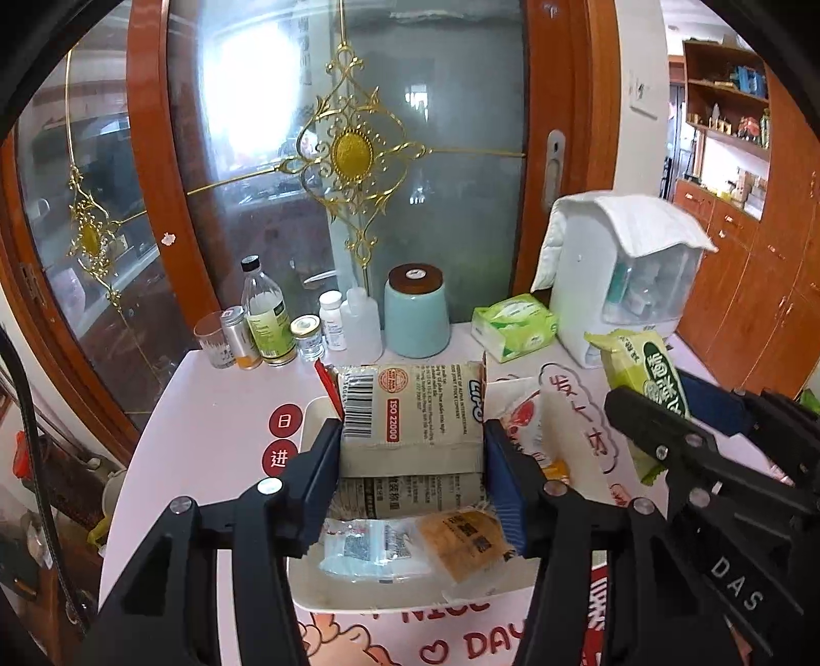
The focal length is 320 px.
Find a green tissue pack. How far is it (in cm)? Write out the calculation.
Location: (513, 326)
Endpoints: (506, 299), (523, 355)
Size in pixels = √((523 - 506)² + (355 - 299)²) = 59 px
Physical size ≈ 10.2 cm
Depth = focal length × physical size / size in pixels = 320 × 10.2 / 59 = 55.3 cm
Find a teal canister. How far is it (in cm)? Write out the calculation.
Location: (416, 318)
Endpoints: (384, 314), (447, 307)
Size in pixels = √((447 - 384)² + (314 - 307)²) = 63 px
Physical size ≈ 10.4 cm
Depth = focal length × physical size / size in pixels = 320 × 10.4 / 63 = 52.8 cm
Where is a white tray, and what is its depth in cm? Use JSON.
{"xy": [308, 589], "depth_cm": 21.9}
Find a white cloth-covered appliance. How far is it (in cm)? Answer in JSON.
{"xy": [626, 287], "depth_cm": 43.4}
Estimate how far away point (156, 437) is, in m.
0.41
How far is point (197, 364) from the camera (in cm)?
55.4
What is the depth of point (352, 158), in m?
0.43
